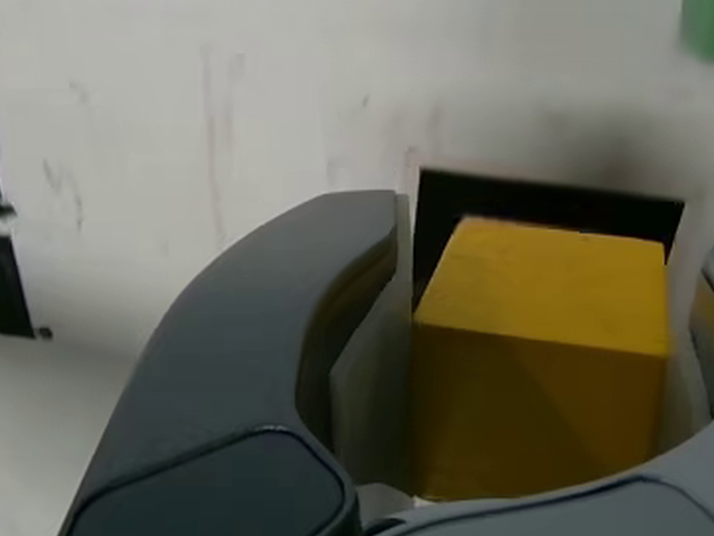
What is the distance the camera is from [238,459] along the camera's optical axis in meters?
0.075

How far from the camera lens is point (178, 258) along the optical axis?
32.0 cm

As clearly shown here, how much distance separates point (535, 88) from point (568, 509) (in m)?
0.221

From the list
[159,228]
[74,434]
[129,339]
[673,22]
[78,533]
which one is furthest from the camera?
[74,434]

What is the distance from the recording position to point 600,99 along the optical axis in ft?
0.864

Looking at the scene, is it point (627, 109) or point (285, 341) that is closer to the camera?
point (285, 341)

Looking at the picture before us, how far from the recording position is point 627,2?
9.71 inches

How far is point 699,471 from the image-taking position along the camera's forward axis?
66mm

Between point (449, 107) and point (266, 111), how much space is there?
0.217 ft

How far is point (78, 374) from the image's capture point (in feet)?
1.183

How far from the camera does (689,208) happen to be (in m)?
0.279

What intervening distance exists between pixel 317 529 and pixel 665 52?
0.232m

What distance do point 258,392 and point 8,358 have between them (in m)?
0.318

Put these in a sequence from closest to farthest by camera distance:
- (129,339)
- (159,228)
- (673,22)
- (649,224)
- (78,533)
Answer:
1. (78,533)
2. (673,22)
3. (649,224)
4. (159,228)
5. (129,339)

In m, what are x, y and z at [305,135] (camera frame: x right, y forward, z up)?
(-0.019, 0.285, 0.048)

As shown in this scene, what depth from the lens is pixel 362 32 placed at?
10.37 inches

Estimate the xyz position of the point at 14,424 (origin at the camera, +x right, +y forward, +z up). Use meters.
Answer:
(-0.169, 0.383, -0.077)

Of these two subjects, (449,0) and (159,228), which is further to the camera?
(159,228)

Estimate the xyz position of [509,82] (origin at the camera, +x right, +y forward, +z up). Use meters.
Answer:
(0.052, 0.265, 0.063)

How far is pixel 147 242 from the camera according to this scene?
31.8 centimetres

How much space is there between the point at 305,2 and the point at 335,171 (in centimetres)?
6.1

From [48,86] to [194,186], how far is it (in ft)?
0.208

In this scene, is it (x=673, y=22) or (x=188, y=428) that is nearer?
(x=188, y=428)
